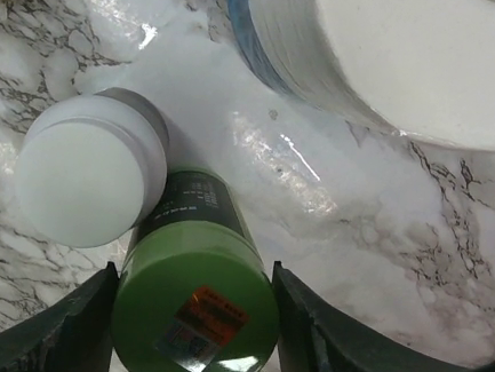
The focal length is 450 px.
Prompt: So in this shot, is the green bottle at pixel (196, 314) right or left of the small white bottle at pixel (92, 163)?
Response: right

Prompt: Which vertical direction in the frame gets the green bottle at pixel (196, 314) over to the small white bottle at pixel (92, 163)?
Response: up

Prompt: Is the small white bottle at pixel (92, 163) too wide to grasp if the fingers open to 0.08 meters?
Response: Nope.

